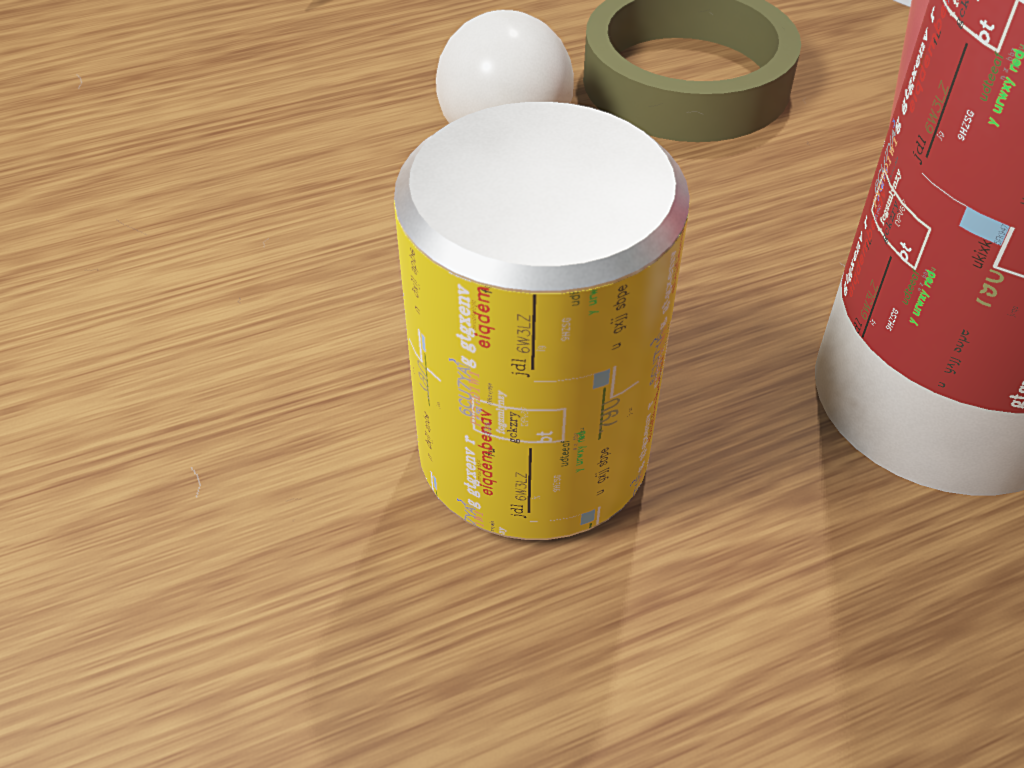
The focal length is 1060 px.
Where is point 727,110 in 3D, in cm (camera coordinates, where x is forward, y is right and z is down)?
(45.0, 9.1, -11.6)

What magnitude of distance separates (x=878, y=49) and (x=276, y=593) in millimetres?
386

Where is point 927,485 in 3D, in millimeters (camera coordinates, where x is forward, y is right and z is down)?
(337, 132, 32)

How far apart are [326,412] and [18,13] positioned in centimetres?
31.9

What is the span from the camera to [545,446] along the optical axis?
0.285 m

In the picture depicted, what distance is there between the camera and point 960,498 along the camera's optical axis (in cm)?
33.4

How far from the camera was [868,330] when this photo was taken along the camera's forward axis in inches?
12.62

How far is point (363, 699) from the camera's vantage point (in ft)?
0.948

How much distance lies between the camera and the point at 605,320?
0.833ft

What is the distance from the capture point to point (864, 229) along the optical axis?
1.037ft

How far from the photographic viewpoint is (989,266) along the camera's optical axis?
0.900 ft

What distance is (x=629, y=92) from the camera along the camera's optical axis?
0.454m

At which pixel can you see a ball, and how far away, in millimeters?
(502, 65), 411 millimeters

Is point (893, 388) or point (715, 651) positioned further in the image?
point (893, 388)

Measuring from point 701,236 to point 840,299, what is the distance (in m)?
0.089

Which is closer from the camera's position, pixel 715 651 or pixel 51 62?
pixel 715 651

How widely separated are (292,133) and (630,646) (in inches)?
10.92

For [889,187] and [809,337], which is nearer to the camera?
[889,187]
